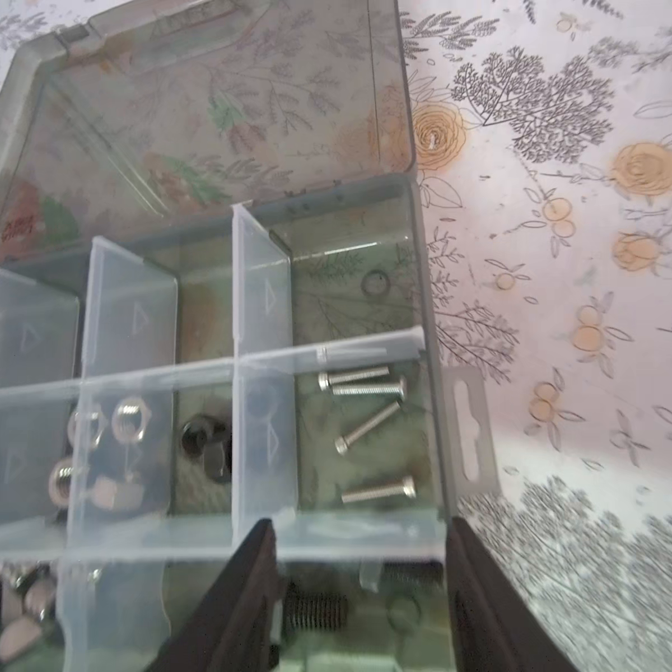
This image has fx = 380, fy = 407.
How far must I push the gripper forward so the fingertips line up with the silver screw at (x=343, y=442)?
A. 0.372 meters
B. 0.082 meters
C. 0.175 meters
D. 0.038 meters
B
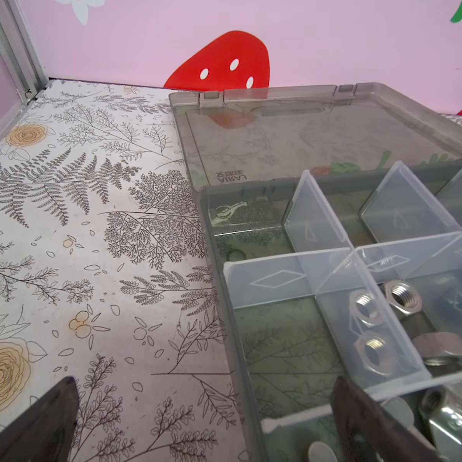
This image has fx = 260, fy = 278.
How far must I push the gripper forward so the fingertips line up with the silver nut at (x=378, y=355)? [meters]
0.028 meters
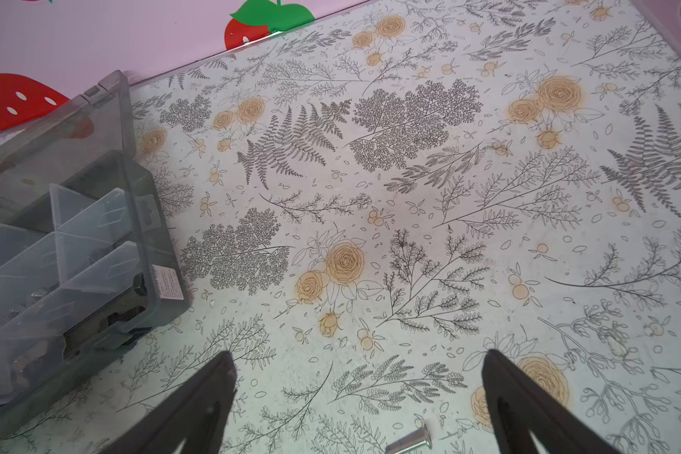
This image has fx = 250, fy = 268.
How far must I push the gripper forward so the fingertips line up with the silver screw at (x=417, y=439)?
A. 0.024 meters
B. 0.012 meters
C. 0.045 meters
C
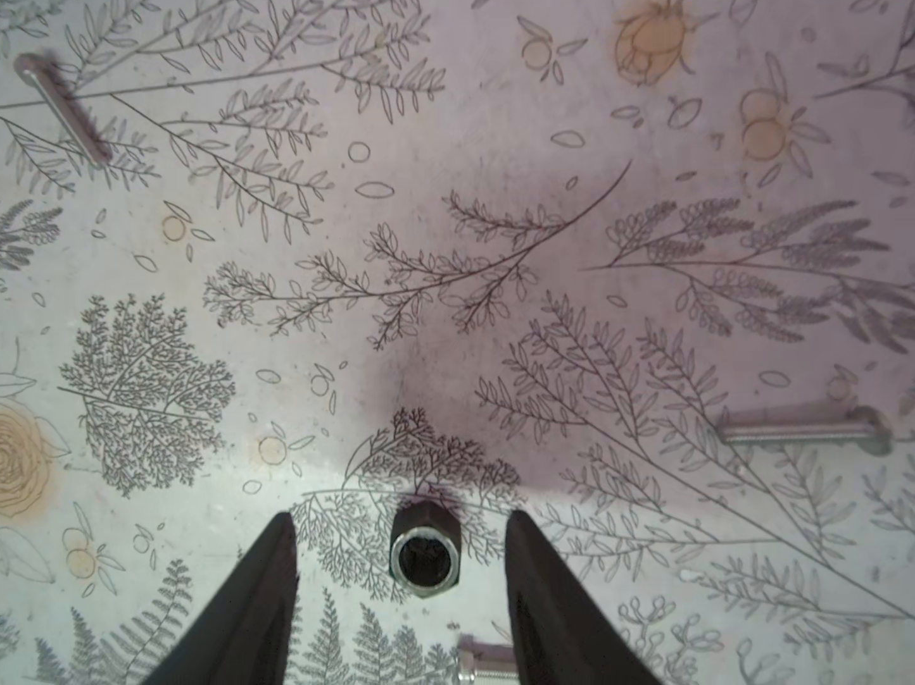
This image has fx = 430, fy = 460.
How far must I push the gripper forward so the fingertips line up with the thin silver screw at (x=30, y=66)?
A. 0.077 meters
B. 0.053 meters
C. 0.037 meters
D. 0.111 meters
A
